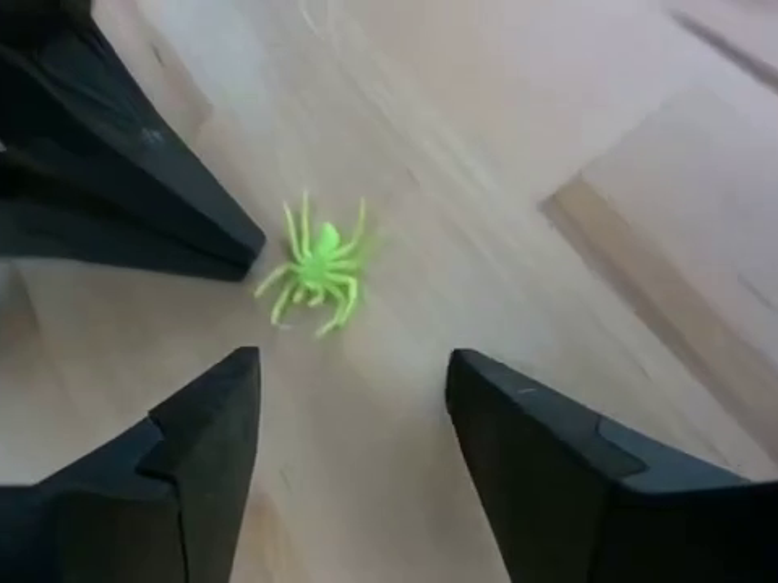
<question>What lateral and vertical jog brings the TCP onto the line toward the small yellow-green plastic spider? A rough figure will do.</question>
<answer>left 9 mm, up 16 mm</answer>
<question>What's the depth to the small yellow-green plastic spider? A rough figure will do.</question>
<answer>127 mm</answer>
